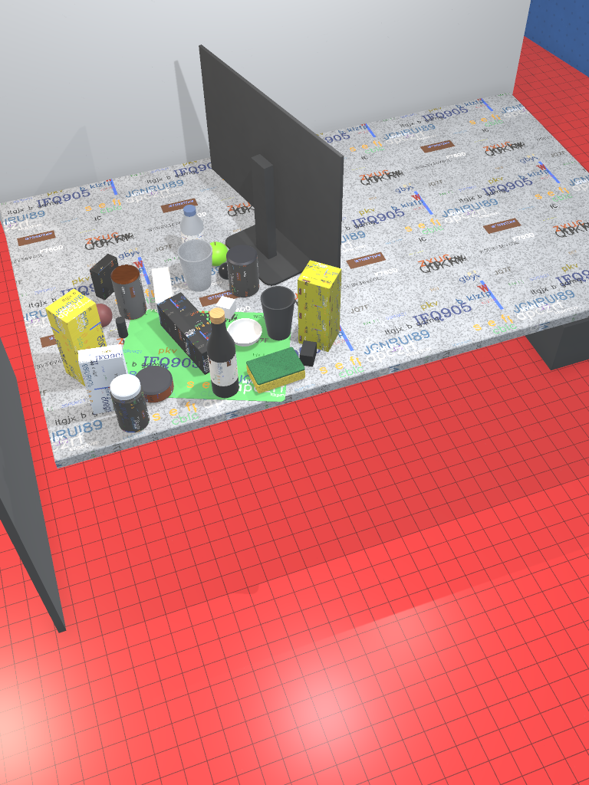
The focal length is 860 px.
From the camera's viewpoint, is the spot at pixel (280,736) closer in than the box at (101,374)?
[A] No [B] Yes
A
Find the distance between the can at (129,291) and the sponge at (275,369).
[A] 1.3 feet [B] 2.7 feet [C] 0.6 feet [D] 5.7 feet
A
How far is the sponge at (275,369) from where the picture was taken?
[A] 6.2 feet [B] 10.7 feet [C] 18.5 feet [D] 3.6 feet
A
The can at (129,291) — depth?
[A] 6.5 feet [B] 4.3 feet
A
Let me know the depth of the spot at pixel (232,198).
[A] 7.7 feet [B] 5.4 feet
A
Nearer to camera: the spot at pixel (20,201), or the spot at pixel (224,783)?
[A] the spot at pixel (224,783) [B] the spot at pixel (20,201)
A
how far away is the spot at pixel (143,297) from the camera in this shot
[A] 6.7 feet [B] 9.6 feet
A
